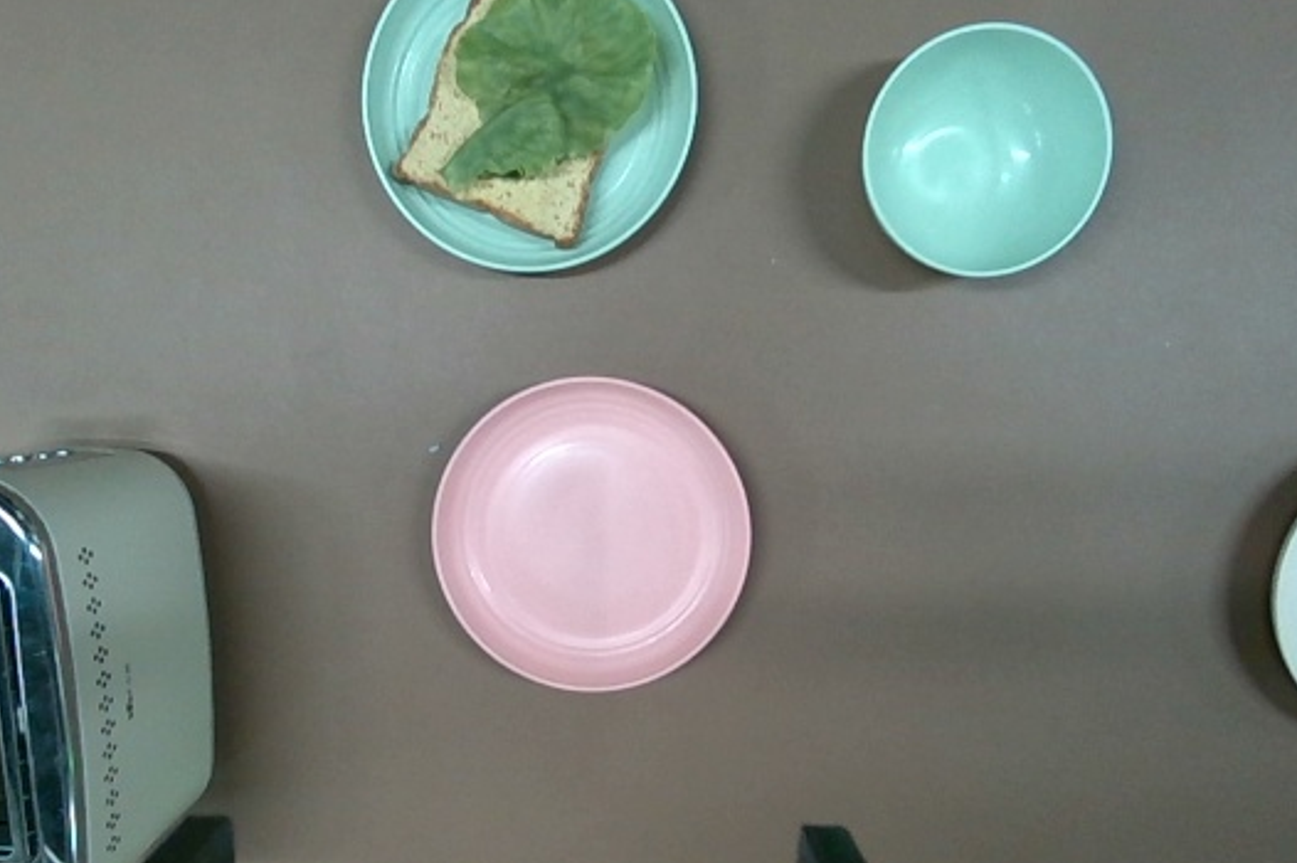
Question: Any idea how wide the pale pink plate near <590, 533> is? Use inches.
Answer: Approximately 8 in.

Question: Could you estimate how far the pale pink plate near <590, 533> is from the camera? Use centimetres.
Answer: 62 cm from the camera.

